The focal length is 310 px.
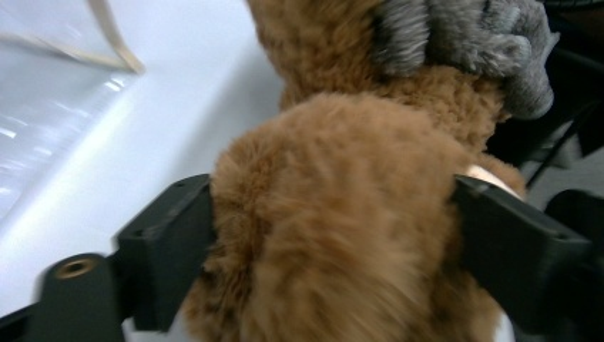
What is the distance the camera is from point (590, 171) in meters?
1.136

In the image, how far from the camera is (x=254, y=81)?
27.3 cm

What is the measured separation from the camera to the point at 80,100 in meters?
0.234

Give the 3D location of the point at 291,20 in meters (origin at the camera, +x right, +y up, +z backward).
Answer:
(-0.005, 0.073, -0.151)

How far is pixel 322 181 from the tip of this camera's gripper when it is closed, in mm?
31

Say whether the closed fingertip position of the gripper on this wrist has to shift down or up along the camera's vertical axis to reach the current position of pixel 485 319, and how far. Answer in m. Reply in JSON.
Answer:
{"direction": "down", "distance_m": 0.034}

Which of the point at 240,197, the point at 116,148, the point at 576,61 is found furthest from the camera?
the point at 576,61

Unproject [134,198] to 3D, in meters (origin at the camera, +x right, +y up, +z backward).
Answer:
(-0.106, -0.018, -0.195)

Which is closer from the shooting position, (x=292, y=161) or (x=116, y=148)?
(x=292, y=161)

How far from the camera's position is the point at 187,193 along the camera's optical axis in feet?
0.274

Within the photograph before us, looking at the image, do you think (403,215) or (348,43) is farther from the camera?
(348,43)

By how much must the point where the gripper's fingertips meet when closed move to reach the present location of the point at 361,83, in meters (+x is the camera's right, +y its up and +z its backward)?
(0.020, 0.050, -0.043)

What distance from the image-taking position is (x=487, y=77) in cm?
16.0

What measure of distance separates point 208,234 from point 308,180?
0.109 ft

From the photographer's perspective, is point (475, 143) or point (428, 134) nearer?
point (428, 134)

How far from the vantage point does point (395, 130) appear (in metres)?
0.104

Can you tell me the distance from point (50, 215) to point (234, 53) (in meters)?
0.197

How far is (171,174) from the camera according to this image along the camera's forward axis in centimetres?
20.9

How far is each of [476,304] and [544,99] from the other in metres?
0.169

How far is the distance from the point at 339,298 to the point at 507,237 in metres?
0.041

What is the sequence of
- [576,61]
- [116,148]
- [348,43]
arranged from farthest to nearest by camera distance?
[576,61] → [116,148] → [348,43]

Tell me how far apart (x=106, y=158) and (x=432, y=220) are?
0.694ft

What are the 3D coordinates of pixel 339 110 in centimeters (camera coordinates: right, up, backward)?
(1.3, 2.0, -10.4)

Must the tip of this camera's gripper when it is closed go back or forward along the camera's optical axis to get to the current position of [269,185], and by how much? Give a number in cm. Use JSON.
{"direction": "back", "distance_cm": 2.3}

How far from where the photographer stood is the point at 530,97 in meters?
0.180

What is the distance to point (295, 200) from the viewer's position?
0.082 metres
